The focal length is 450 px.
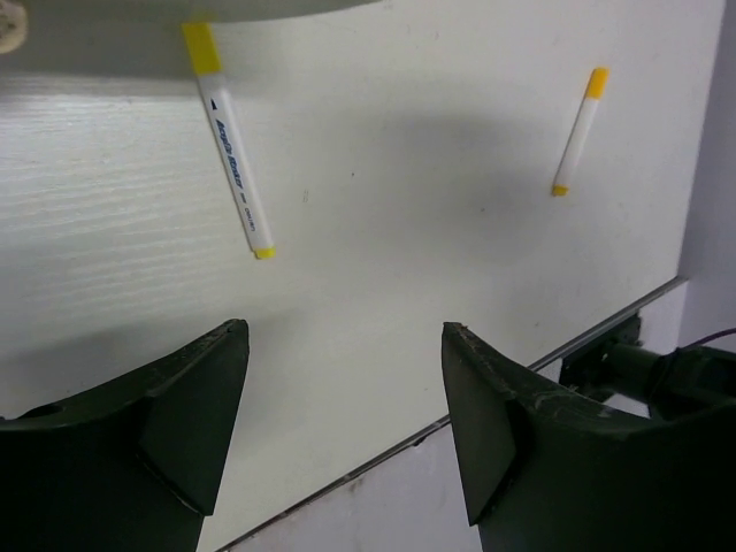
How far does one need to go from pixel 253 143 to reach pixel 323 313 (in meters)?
0.108

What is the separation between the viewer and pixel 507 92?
342 millimetres

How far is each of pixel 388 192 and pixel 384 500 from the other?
0.240m

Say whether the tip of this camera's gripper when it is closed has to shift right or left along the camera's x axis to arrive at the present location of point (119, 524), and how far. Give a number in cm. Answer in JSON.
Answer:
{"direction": "left", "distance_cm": 3.5}

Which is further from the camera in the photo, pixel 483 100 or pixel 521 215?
pixel 521 215

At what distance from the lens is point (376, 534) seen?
0.359m

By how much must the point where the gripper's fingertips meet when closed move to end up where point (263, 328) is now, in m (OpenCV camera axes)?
(-0.049, 0.010, 0.106)

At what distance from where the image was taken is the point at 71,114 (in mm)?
179

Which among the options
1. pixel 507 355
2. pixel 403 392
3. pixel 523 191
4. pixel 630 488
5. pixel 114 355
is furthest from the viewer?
pixel 507 355

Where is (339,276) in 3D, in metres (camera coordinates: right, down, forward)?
(-0.012, -0.002, 0.281)

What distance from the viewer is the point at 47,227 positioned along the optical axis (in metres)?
0.182

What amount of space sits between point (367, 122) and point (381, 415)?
20.6cm

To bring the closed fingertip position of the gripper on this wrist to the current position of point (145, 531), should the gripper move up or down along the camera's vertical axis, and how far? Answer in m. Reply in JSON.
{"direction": "down", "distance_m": 0.029}

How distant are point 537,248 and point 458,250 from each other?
11.5 cm

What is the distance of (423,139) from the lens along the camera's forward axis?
0.300m

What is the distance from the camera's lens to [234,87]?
0.709 ft

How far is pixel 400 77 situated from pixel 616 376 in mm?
444

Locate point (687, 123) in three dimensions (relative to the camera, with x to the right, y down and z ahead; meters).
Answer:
(0.429, -0.205, 0.584)

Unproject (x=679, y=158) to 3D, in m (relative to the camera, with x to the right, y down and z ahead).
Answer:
(0.425, -0.162, 0.593)

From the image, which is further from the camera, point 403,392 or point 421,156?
point 403,392

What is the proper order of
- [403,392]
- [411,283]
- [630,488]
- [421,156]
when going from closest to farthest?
1. [630,488]
2. [421,156]
3. [411,283]
4. [403,392]

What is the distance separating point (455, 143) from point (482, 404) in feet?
0.845

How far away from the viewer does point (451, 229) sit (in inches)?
13.25

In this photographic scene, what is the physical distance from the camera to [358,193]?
276 millimetres

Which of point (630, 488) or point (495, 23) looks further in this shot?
point (495, 23)

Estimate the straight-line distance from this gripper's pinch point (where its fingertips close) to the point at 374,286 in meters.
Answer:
0.153

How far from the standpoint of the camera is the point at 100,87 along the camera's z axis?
182 millimetres
